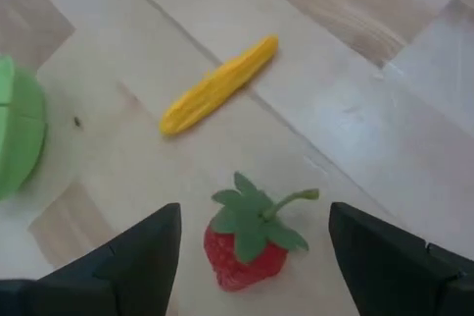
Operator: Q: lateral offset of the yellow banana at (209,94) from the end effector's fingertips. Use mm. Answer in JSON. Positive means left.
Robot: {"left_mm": 19}
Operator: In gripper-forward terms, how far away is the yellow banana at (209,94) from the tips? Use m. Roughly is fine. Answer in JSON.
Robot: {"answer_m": 0.06}
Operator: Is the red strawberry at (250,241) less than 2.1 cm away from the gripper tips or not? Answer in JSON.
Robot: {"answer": true}
